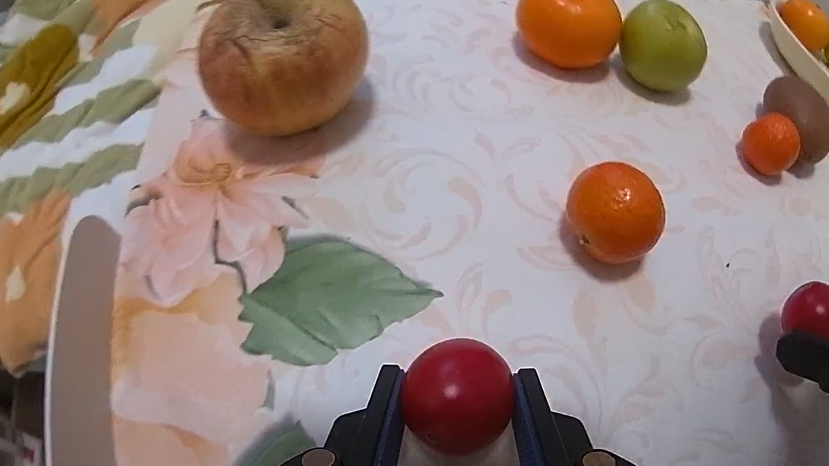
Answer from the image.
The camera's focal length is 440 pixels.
If we keep only the pixel columns to the left of the brown kiwi's center, is the small orange fruit near (617, 214)'s center kept?
A. yes
B. no
A
If you set aside whichever of the brown kiwi and the dark red fruit near (456, 392) is farther from the camera, is the brown kiwi what remains?
A. no
B. yes
A
Would sliding the brown kiwi a little rightward in the image bring it nearer to the dark red fruit near (456, 392)?
A. yes
B. no
B
Would the small orange fruit near (617, 214) have a smaller row number than the brown kiwi in an image array where row 0 is the top?
A. yes
B. no
B
